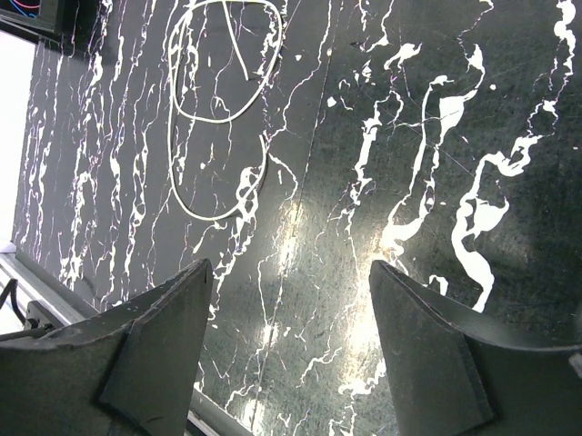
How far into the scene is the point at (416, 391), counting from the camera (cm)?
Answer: 9.4 centimeters
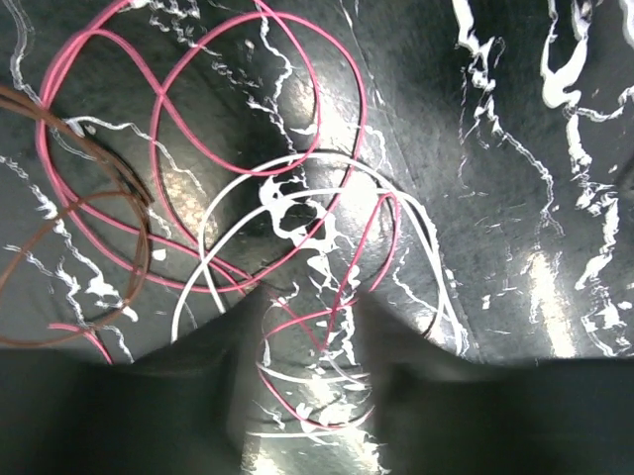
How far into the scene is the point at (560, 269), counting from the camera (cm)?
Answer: 20.2 centimeters
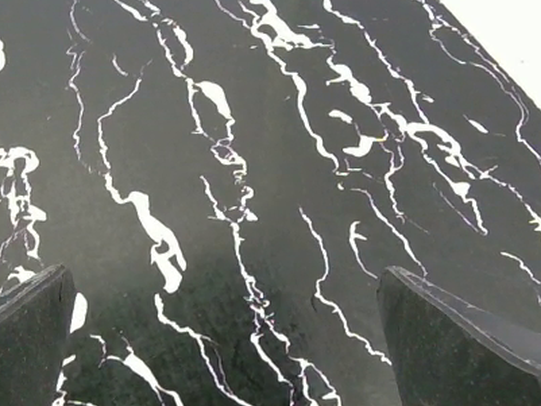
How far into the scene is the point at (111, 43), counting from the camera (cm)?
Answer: 28.6 centimeters
